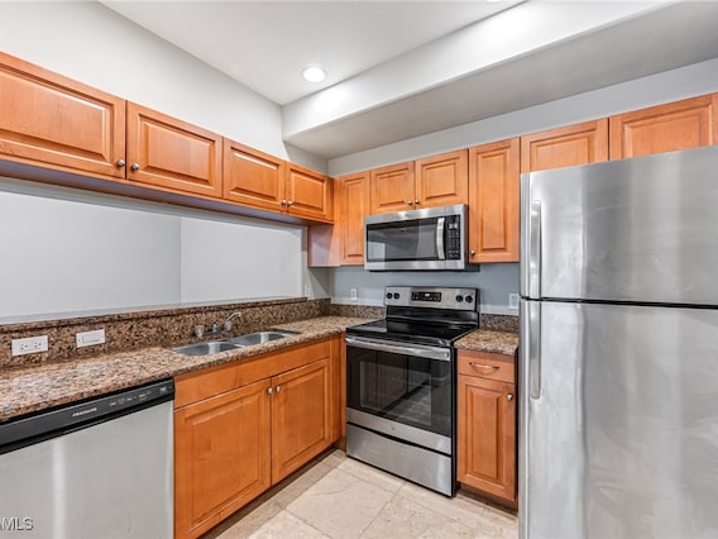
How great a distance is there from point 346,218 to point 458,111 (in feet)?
3.79

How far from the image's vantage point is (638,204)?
1223 millimetres

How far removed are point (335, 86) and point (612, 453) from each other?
99.3 inches

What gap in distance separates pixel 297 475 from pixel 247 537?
21.1 inches

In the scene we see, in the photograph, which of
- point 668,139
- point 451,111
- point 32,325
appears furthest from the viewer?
point 451,111

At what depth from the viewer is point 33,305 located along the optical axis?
5.04 ft

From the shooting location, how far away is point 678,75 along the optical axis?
184 centimetres

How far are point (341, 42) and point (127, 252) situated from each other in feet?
5.76

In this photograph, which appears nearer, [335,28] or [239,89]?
[335,28]

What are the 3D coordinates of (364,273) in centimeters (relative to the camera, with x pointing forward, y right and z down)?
(305, 5, 4)

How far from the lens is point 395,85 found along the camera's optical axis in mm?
2080

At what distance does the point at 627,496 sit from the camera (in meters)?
1.25

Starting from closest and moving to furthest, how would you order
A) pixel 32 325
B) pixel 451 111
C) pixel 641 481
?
pixel 641 481 < pixel 32 325 < pixel 451 111

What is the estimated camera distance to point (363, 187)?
2.74 meters

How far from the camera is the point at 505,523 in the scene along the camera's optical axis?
70.8 inches

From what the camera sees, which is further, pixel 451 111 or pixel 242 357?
pixel 451 111

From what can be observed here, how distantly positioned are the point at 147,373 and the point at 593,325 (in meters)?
1.80

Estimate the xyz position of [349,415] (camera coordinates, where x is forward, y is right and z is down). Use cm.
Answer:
(236, -7, 104)

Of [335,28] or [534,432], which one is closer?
[534,432]

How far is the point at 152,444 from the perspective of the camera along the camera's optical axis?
1.35 metres

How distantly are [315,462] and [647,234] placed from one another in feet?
7.50

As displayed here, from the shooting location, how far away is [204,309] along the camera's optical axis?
2.15 meters

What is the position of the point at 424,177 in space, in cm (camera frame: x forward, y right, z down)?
(246, 48, -68)
